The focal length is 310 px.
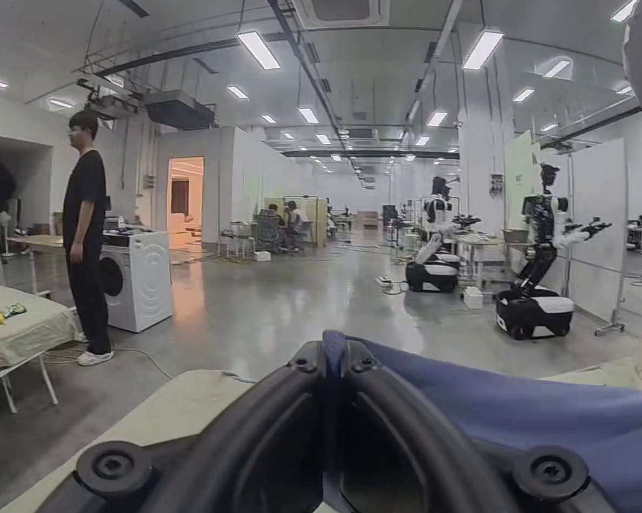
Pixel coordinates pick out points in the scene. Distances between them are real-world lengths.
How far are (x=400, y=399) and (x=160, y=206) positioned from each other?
8.219m

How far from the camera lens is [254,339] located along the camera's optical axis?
258.7 centimetres

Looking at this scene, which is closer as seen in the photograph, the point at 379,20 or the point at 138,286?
the point at 138,286

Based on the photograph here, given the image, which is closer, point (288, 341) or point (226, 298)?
point (288, 341)

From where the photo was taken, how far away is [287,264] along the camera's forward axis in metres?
6.094

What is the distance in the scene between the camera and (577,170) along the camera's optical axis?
2.544 meters

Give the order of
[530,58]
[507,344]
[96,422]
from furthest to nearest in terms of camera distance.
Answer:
[530,58]
[507,344]
[96,422]

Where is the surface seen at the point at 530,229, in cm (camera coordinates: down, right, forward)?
(-20.0, 199.9, 250.4)

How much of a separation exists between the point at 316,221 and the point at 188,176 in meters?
3.434

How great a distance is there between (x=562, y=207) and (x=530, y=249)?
503 mm

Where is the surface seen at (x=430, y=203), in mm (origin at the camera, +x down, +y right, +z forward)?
(-679, 1459, 3892)

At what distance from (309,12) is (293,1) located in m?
0.257

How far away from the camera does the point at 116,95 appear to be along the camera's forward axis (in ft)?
17.877

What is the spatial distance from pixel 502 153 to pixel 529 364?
198.92 inches

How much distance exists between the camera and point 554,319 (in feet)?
7.029

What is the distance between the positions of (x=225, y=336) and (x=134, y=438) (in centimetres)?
195.3

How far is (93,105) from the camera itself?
206.16 inches

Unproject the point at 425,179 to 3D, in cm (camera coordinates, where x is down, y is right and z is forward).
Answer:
(-191.8, 264.6, 734.9)

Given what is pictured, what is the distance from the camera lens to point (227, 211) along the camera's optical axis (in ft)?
22.960

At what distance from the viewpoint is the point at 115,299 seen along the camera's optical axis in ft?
7.511

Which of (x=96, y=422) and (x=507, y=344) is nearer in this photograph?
(x=96, y=422)

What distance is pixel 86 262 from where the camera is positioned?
1.631 m

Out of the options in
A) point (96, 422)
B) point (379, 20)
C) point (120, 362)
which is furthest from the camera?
point (379, 20)
